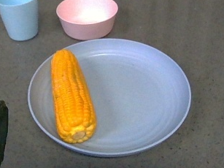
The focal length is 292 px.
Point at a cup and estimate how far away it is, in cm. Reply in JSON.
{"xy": [17, 13], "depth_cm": 50.4}
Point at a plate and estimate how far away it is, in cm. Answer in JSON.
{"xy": [139, 90], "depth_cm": 42.3}
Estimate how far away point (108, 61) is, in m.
0.478
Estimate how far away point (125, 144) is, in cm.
34.8
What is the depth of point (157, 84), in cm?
43.2
